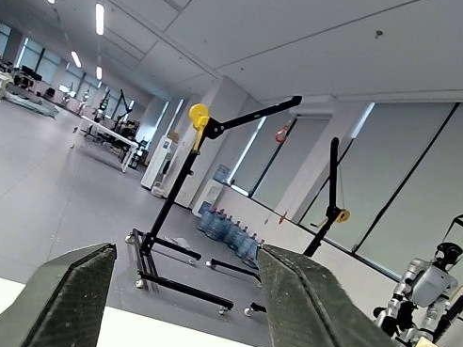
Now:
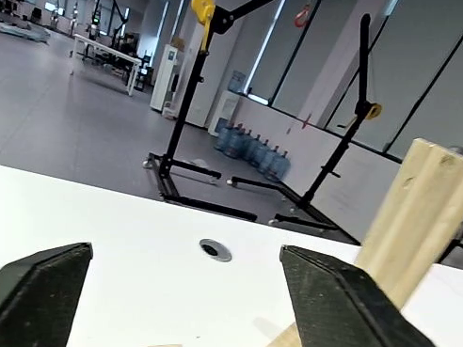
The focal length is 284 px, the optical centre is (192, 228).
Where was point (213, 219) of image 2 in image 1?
[191, 339]
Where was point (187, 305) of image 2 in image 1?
out of view
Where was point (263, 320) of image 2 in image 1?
out of view
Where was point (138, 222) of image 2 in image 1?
[111, 346]
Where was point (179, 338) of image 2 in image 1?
out of view
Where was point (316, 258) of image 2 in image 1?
on the gripper
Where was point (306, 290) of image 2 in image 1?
on the gripper
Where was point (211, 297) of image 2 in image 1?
out of view
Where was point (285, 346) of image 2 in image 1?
out of view
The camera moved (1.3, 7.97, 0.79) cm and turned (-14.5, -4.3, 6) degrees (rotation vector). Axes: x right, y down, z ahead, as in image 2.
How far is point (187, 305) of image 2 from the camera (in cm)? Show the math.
Same point in image 1: out of view, so can't triangulate
Depth by eye ≈ 32.8 cm
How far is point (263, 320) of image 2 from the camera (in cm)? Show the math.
Same point in image 1: out of view, so can't triangulate
Depth by eye ≈ 35.4 cm
